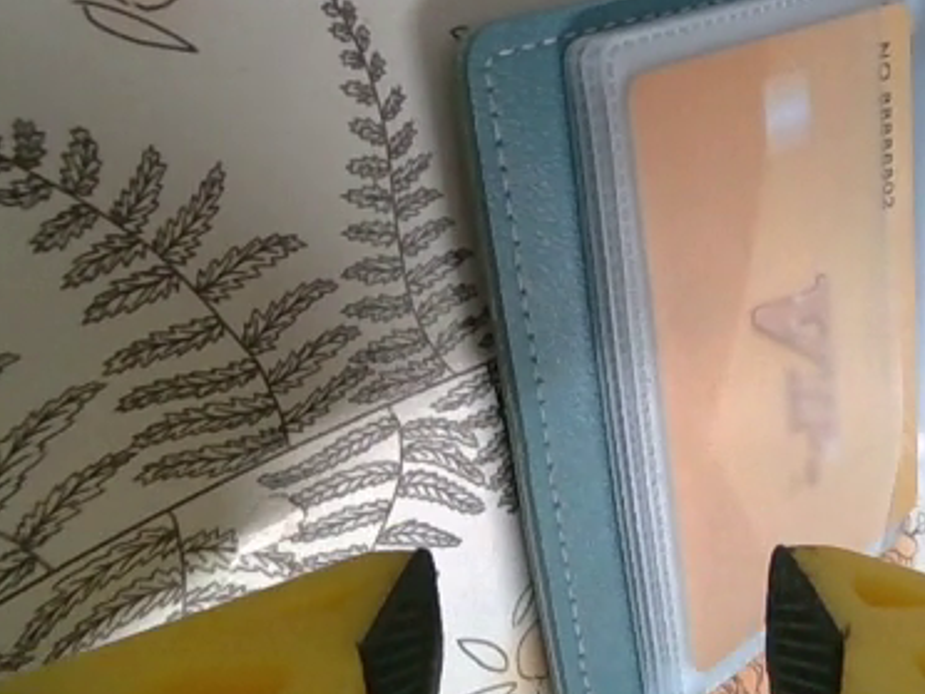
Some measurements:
Query: How should I move — left/right, up/down — so the gripper aims at the orange credit card near 772,145? In cm, please. Answer in JSON. Count right and up as positive.
Result: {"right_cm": 2.2, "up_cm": 2.7}
Query: Give the along-axis distance from the fingertip plane to the orange credit card near 772,145. In cm, please. Answer in JSON.
Result: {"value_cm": 4.9}
